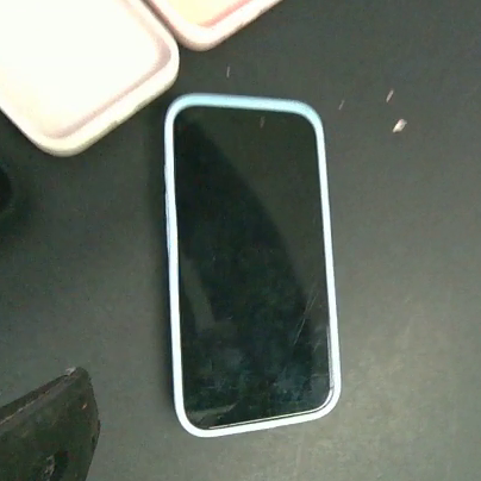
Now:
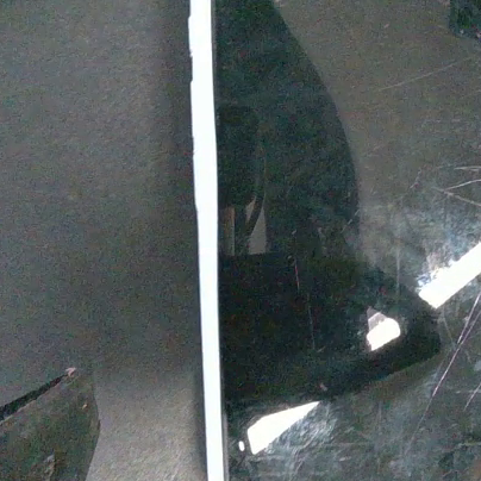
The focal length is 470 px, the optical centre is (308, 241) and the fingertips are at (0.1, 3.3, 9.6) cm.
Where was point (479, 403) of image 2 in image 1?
[321, 350]
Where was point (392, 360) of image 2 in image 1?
[269, 324]
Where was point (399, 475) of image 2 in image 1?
[279, 392]
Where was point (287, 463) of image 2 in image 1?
[216, 381]
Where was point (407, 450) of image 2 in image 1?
[283, 377]
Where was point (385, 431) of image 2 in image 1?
[269, 365]
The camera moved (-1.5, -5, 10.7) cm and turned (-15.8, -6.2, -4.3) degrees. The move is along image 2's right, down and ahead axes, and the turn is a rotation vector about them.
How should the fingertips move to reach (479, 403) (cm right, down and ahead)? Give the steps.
Same point in image 1: (321, 350)
Lens distortion: small
Without the rotation = (321, 350) rotated by (15.8, 6.2, 4.3) degrees = (368, 221)
Disparity in y = 221 - 403 = -182 px
Pixels from centre = 221 - 241 = -20 px
Depth = (focal length * move down - pixels from centre * move ahead) / disparity = (470 * (-5) - (-20) * 10.7) / (-182) = (-2350 - (-214)) / (-182) = -2136 / (-182) = 11.7 cm
Right of the camera = (x - centre x) * depth / focal length = (479 - 308) * 11.7 / 470 = 4.3 cm
Down from the camera = (y - centre y) * depth / focal length = (403 - 241) * 11.7 / 470 = 4.0 cm
From the fingertips = (right, down, depth) - fingertips = (4.3, 4.0, 11.7) - (0.1, 3.3, 9.6) = (4.2, 0.7, 2.1) cm
Between the fingers? no
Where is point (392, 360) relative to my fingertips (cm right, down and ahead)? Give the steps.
Same point in image 1: (269, 324)
Lens distortion: small
Without the rotation = (269, 324) rotated by (15.8, 6.2, 4.3) degrees = (319, 192)
Disparity in y = 192 - 360 = -168 px
Pixels from centre = 192 - 241 = -49 px
Depth = (focal length * move down - pixels from centre * move ahead) / disparity = (470 * (-5) - (-49) * 10.7) / (-168) = (-2350 - (-524.3)) / (-168) = -1825.7 / (-168) = 10.9 cm
Right of the camera = (x - centre x) * depth / focal length = (392 - 308) * 10.9 / 470 = 1.9 cm
Down from the camera = (y - centre y) * depth / focal length = (360 - 241) * 10.9 / 470 = 2.8 cm
From the fingertips = (right, down, depth) - fingertips = (1.9, 2.8, 10.9) - (0.1, 3.3, 9.6) = (1.8, -0.5, 1.3) cm
Between the fingers? maybe
